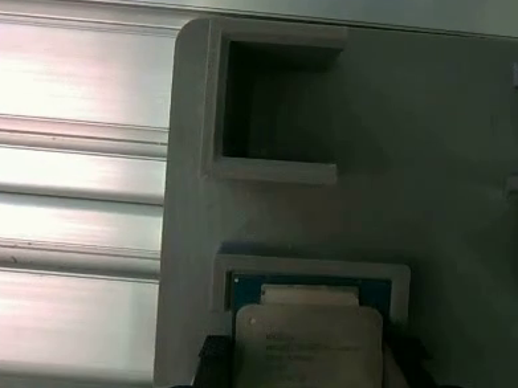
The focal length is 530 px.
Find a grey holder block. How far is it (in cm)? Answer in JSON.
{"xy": [266, 66], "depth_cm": 15.8}
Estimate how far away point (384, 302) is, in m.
0.154
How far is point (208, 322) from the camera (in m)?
0.155
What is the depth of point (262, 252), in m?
0.163
